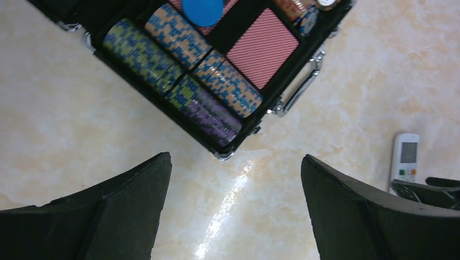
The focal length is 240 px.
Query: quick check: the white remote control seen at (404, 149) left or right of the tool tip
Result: Confirmed: right.
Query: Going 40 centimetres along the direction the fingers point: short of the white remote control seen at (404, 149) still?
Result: no
